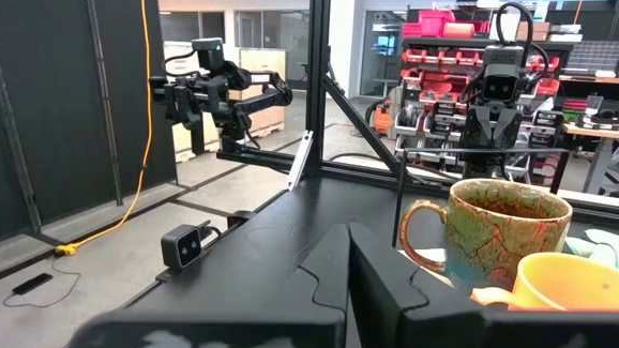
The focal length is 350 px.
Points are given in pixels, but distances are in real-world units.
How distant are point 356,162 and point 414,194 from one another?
19.4cm

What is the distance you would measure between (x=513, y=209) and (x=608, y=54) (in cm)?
406.6

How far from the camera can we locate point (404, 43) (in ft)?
7.443

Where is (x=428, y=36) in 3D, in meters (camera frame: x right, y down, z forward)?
(0.752, -0.862, 2.178)

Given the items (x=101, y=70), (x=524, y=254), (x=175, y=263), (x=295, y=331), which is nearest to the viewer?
(x=295, y=331)

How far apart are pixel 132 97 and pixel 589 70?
161.23 inches

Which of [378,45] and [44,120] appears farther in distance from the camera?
[378,45]

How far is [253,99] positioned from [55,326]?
1.392m

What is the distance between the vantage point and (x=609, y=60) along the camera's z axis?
10.645 feet

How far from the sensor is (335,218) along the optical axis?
0.607 m

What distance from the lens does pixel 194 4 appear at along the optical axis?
13.839 feet

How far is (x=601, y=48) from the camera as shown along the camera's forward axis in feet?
10.670

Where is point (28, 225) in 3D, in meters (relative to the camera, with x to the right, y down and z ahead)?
(-1.656, 0.303, 2.034)

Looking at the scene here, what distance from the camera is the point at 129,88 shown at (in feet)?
7.882

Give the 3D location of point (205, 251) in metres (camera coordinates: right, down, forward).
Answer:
(-0.148, 0.110, 0.493)

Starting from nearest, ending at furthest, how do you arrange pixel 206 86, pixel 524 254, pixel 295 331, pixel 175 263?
pixel 295 331 < pixel 524 254 < pixel 175 263 < pixel 206 86

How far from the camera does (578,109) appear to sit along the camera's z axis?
2172 millimetres

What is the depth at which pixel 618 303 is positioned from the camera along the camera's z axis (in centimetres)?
24.4

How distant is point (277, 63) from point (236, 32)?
3.553 ft

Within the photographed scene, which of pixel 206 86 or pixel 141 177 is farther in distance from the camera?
pixel 141 177

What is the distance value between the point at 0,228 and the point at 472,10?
3569 mm

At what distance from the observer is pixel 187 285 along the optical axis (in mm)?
424

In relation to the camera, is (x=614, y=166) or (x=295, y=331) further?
(x=614, y=166)
